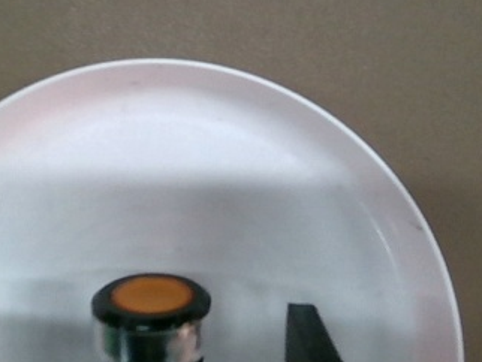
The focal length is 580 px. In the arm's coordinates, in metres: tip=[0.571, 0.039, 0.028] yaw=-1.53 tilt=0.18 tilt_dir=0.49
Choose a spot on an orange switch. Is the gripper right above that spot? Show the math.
Orange switch: at (150, 326)
Spot straight below the gripper: (142, 323)
Error right in the image ≈ 0.003 m
Error up in the image ≈ 0.001 m
Image right, in the arm's axes = (cos(yaw), sin(yaw)) = (cos(-1.53), sin(-1.53)) = (0.041, -0.999)
Image up, in the arm's axes = (-sin(yaw), cos(yaw)) = (0.999, 0.041)
Move = error right × image right + error up × image up = 0.003 × (0.041, -0.999) + 0.001 × (0.999, 0.041) = (0.001, -0.003) m
Goal = tip + move = (0.571, 0.039) + (0.001, -0.003) = (0.572, 0.036) m
Length of the move = √(0.001² + (-0.003)²) = 0.003 m
Lined up (within 0.02 m)? 0.003 < 0.02, so yes
